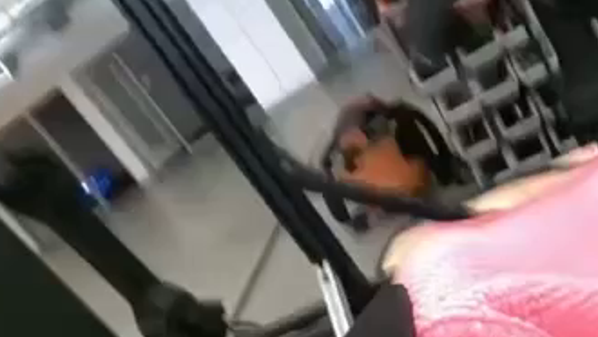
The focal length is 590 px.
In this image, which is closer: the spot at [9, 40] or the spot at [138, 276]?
The spot at [138, 276]

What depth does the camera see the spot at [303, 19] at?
469 centimetres

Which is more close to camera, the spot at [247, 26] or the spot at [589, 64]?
The spot at [589, 64]

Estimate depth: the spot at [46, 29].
484 centimetres

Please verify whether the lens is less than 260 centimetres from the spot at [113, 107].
No

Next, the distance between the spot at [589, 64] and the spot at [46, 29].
493 centimetres

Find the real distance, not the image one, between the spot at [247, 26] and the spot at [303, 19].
47 centimetres

